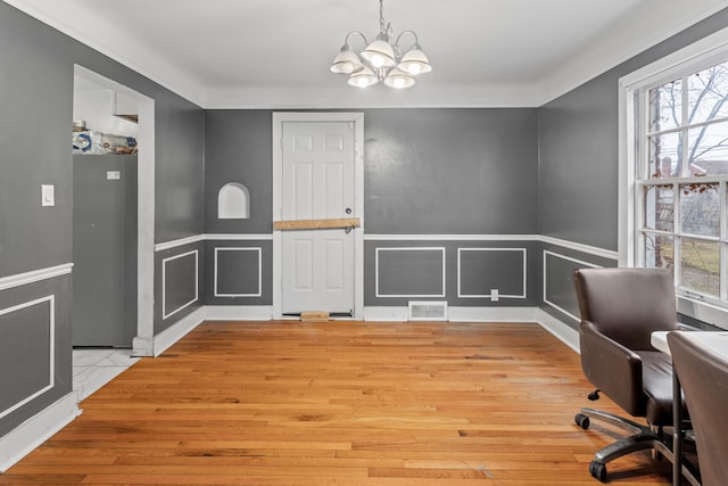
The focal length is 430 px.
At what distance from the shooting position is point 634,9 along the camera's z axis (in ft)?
9.06

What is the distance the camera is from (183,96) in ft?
13.5

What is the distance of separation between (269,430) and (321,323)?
221 centimetres

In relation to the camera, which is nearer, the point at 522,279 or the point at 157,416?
the point at 157,416

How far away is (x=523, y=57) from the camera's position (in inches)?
145

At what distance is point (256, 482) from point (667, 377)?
74.6 inches

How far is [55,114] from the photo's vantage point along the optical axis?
2447 mm

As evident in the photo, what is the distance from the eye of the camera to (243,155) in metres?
4.68

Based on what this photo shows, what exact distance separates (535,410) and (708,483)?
5.42 feet

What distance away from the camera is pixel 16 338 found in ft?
7.11

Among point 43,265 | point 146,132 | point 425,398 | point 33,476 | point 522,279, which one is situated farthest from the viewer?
point 522,279

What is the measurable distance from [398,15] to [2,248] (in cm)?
261

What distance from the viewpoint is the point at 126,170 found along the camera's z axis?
3.55m

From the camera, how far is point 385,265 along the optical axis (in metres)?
4.71

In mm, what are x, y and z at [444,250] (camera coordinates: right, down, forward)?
(876, 87, 4691)

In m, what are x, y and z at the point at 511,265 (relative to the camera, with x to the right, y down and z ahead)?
(1.60, 0.25, 4.67)

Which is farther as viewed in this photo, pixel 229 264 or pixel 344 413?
pixel 229 264

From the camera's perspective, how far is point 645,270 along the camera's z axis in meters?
2.35

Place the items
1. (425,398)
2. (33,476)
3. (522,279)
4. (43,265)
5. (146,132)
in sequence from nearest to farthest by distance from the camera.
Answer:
(33,476)
(43,265)
(425,398)
(146,132)
(522,279)

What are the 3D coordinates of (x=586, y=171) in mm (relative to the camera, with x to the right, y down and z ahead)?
(1873, -604, 3619)

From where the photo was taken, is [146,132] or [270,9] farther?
[146,132]

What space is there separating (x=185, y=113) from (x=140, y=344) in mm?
2203

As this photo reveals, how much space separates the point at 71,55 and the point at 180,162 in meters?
1.53
